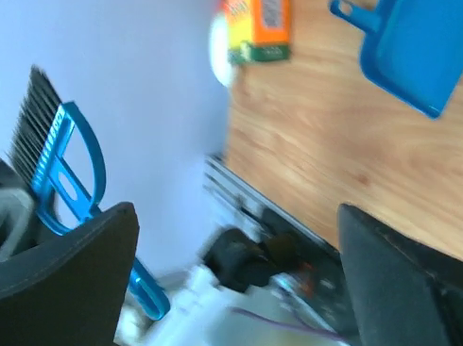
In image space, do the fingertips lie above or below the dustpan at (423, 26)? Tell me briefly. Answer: In the shot, the fingertips are below the dustpan at (423, 26).
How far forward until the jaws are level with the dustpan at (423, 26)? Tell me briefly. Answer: Roughly 289 mm ahead of the tips.
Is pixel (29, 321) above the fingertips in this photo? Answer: No.
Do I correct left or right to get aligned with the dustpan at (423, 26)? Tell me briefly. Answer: The dustpan at (423, 26)? right.
